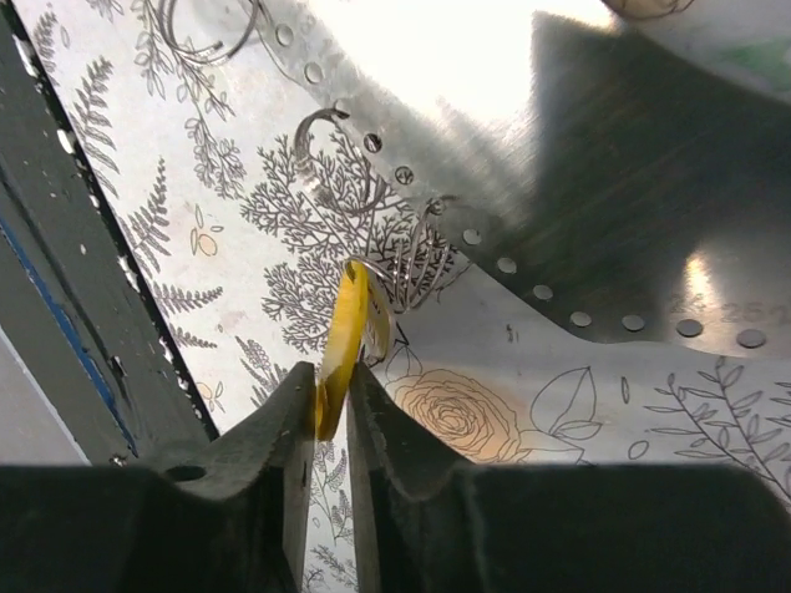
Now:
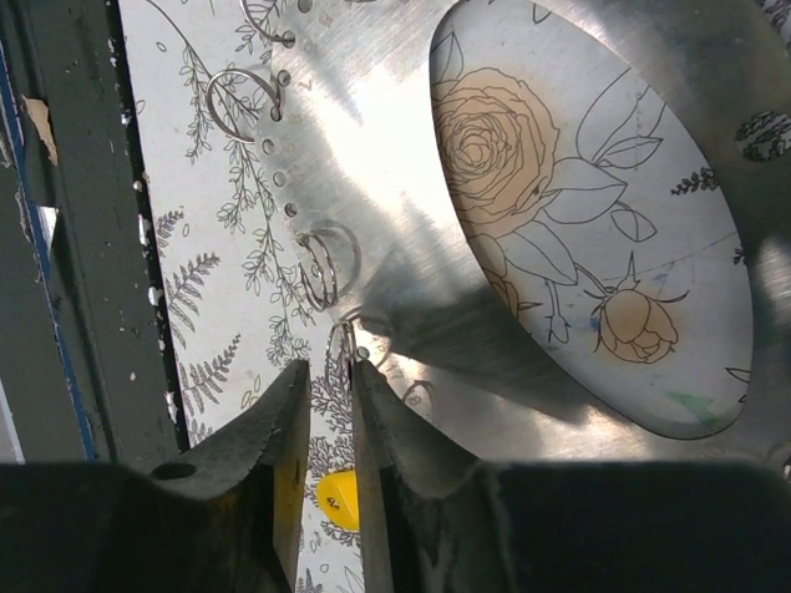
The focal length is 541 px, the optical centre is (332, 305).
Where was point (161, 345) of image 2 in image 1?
[94, 202]
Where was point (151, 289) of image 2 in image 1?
[60, 133]
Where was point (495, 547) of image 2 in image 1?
on the gripper
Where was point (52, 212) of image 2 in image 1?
out of view
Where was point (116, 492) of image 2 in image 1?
on the gripper
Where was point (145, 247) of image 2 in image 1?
[35, 79]
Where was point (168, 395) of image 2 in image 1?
[121, 260]
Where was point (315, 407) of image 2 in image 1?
[265, 227]
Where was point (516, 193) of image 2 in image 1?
out of view
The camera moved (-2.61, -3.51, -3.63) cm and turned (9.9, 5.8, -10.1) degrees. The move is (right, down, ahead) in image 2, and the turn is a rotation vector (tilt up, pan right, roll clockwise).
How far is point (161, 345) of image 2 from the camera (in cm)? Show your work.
In image 1: (94, 202)
Lens distortion: small
Corrected for the turn = (94, 202) rotated by (-9.9, -5.8, 10.1) degrees = (47, 248)
Shift in x = 47 - 161 = -114 px
Pixels from centre = 47 - 332 = -285 px
Depth = (focal length × move right - pixels from centre × move ahead) / shift = (541 × (-2.61) - (-285) × (-3.63)) / (-114) = (-1412.01 - 1034.55) / (-114) = -2446.56 / (-114) = 21.5 cm
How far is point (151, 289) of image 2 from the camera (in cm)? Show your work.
In image 1: (60, 133)
Lens distortion: small
Corrected for the turn = (60, 133) rotated by (-9.9, -5.8, 10.1) degrees = (30, 175)
Shift in x = 30 - 151 = -121 px
Pixels from centre = 30 - 332 = -302 px
Depth = (focal length × move right - pixels from centre × move ahead) / shift = (541 × (-2.61) - (-302) × (-3.63)) / (-121) = (-1412.01 - 1096.26) / (-121) = -2508.27 / (-121) = 20.7 cm
